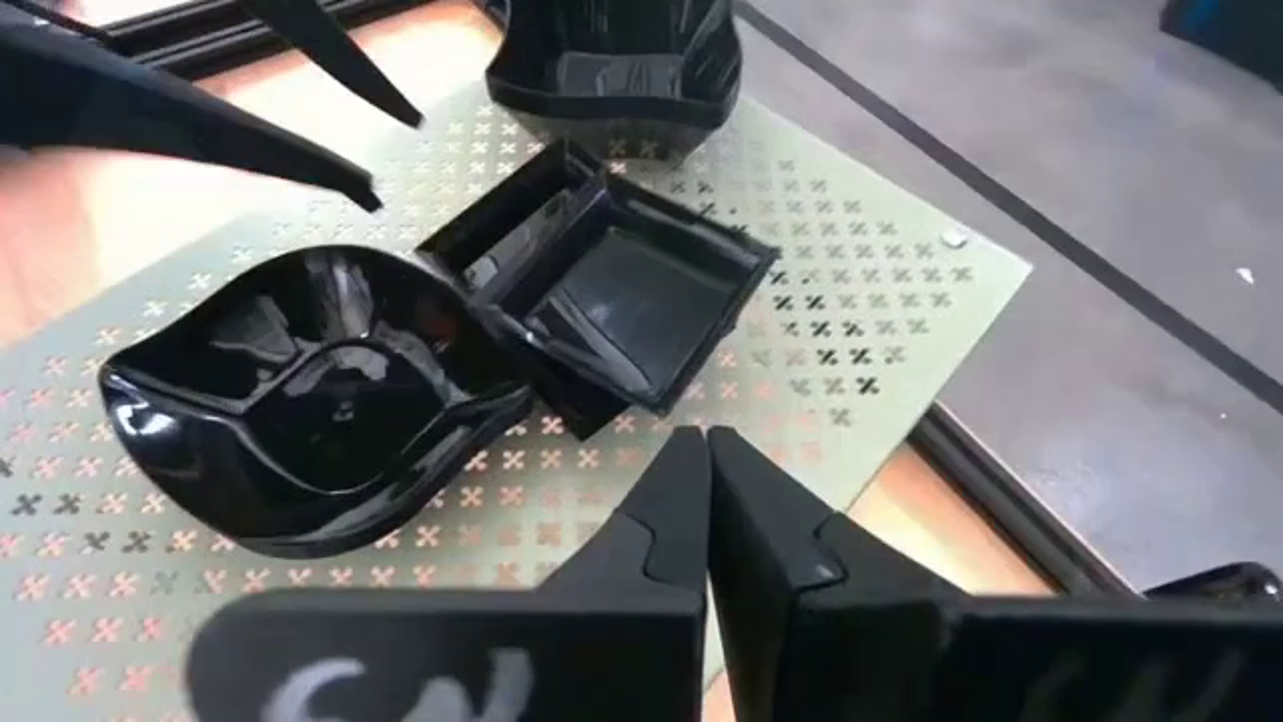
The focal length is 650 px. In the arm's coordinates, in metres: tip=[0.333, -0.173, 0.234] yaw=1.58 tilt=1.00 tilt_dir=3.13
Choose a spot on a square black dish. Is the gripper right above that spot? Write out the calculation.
Square black dish: pixel (604, 301)
Going straight down, the gripper lands at: (669, 606)
Gap right in the image ≈ -0.020 m
Gap up in the image ≈ 0.083 m
Image right, in the arm's axes = (cos(yaw), sin(yaw)) = (cos(1.58), sin(1.58)) = (-0.009, 1.000)
Image up, in the arm's axes = (-sin(yaw), cos(yaw)) = (-1.000, -0.009)
Move = gap right · image right + gap up · image up = -0.020 · (-0.009, 1.000) + 0.083 · (-1.000, -0.009) = (-0.083, -0.021) m
New position = tip + move = (0.333, -0.173) + (-0.083, -0.021) = (0.250, -0.194) m
Distance to move = √((-0.083)² + (-0.021)²) = 0.086 m
Lined up (within 0.02 m)? 0.086 ≥ 0.02, so no
